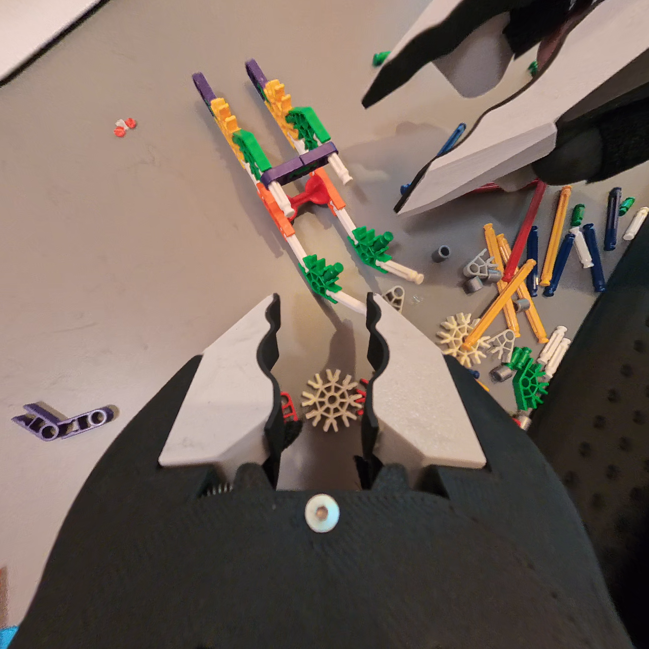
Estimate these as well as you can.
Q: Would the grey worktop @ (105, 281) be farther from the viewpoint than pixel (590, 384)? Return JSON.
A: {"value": false}
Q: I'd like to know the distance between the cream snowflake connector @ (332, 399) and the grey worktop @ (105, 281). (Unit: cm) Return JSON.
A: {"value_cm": 15.4}
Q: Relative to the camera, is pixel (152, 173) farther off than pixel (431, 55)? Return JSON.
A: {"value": true}
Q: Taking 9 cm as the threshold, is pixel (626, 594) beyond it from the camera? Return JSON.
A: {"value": true}
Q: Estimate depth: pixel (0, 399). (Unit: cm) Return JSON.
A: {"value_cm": 14.7}
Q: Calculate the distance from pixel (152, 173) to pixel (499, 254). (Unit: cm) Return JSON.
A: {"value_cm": 24.3}
